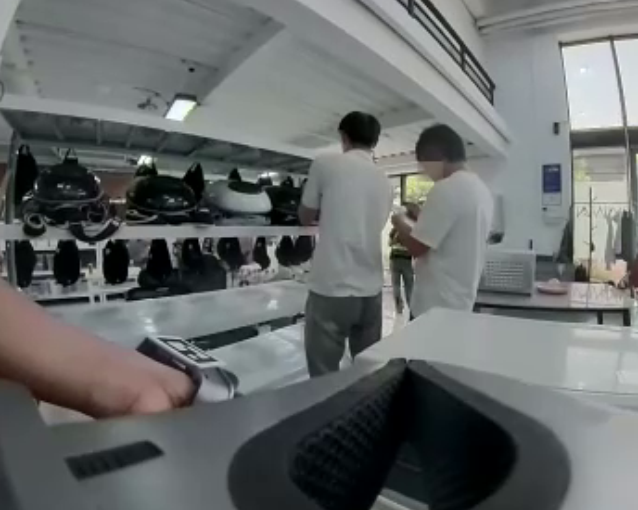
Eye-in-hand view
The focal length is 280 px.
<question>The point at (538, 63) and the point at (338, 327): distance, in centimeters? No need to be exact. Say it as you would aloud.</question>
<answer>five hundred ten centimetres</answer>
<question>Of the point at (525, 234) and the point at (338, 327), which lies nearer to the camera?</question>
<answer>the point at (338, 327)</answer>
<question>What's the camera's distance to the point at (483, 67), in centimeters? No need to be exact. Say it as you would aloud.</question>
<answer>three hundred fifty-four centimetres</answer>
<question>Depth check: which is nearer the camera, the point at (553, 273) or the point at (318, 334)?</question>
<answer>the point at (318, 334)</answer>
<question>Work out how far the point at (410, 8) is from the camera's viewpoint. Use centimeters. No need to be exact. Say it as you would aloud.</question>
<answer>two hundred nine centimetres</answer>
